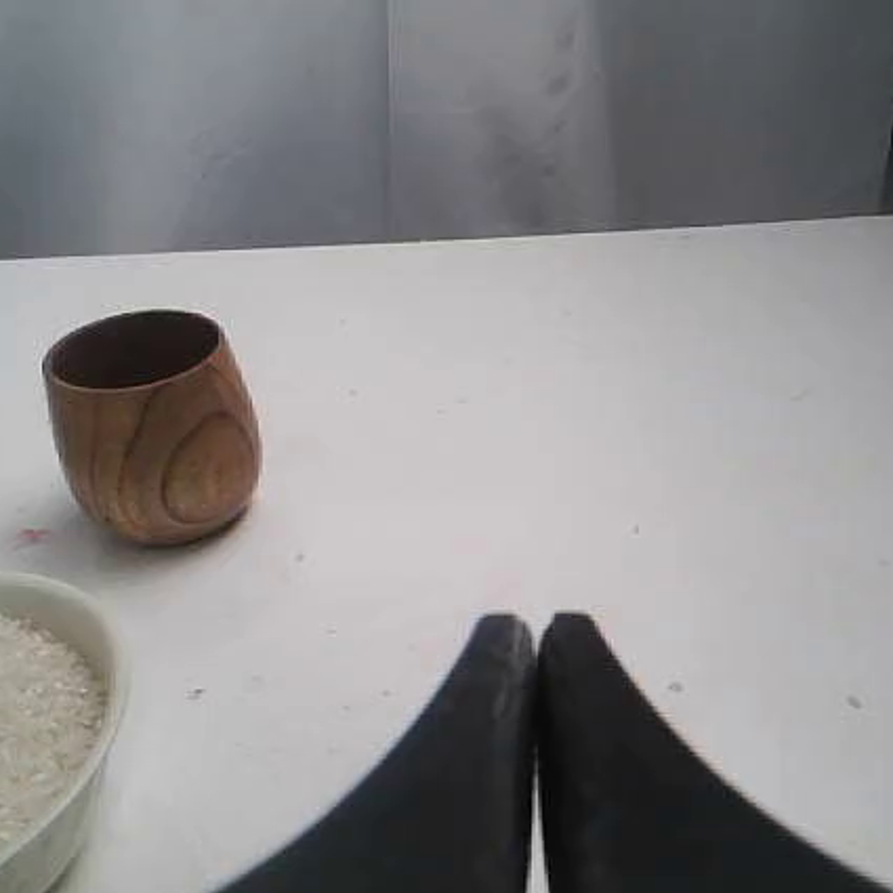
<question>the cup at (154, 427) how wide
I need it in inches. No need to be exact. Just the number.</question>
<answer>3</answer>
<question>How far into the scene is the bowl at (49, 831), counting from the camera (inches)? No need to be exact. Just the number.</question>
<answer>10</answer>
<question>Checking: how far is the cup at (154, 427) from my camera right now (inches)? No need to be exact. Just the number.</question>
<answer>15</answer>
